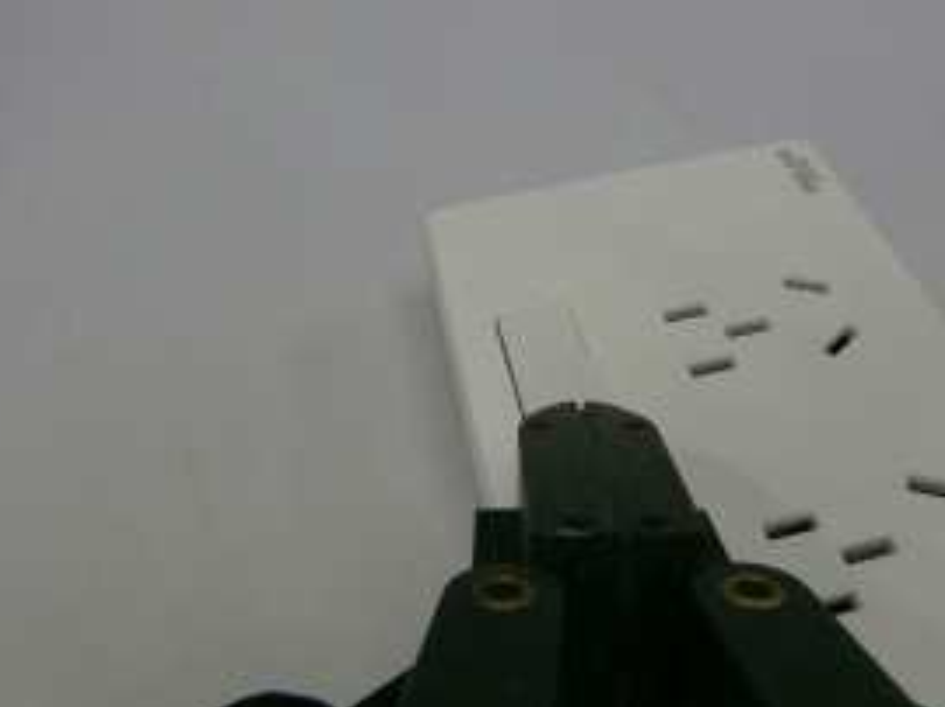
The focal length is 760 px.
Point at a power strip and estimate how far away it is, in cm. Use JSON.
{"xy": [838, 421], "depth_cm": 12.1}
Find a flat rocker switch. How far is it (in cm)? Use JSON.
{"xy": [537, 351], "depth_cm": 13.3}
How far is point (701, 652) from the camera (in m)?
0.069
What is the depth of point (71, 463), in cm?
15.5
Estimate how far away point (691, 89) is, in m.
0.217
